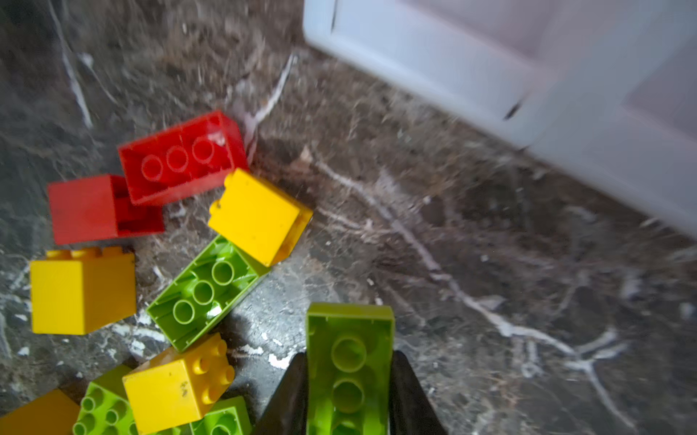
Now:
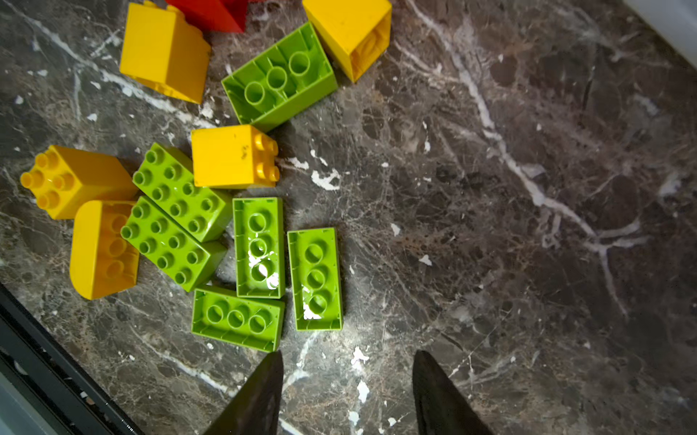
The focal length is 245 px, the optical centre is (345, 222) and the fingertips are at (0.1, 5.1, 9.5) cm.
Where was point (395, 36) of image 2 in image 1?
[317, 202]
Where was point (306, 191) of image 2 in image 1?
[267, 377]
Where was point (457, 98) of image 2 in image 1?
[395, 248]
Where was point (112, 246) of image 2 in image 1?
out of view
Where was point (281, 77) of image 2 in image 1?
[207, 290]
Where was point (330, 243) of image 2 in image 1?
out of view
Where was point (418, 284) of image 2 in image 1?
out of view
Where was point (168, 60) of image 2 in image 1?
[83, 307]
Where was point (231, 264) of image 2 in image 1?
out of view
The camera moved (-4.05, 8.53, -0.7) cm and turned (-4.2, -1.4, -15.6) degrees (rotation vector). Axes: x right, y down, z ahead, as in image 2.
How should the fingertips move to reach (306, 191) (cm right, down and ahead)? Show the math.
Match in image 1: (267, 377)
Lens distortion: small, but non-square pixels can throw off triangulation
Depth by eye: about 17.3 cm
Right of the camera = (x - centre x) * depth / focal length = (306 - 345) * 17.3 / 245 = -2.8 cm
Down from the camera = (y - centre y) * depth / focal length = (191 - 222) * 17.3 / 245 = -2.2 cm
From the fingertips = (right, down, depth) - fingertips = (-2.8, -2.2, 17.3) - (0.1, 5.1, 9.5) = (-2.9, -7.3, 7.8) cm
Between the fingers? no
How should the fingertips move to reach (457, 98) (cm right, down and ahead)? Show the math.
Match in image 1: (395, 248)
Lens distortion: small
With the camera's turn undone = (395, 248) rotated by (4.2, 1.4, 15.6) degrees = (394, 243)
Disparity in y = 243 - 98 = 145 px
Pixels from centre = 243 - 222 = 21 px
Depth = (focal length * move down - pixels from centre * move ahead) / disparity = (245 * 8.53 - 21 * (-0.7)) / 145 = (2089.85 - (-14.7)) / 145 = 2104.55 / 145 = 14.5 cm
Right of the camera: about 6.6 cm
Down from the camera: about -6.9 cm
From the fingertips = (right, down, depth) - fingertips = (6.6, -6.9, 14.5) - (0.1, 5.1, 9.5) = (6.5, -12.0, 5.0) cm
Between the fingers? no
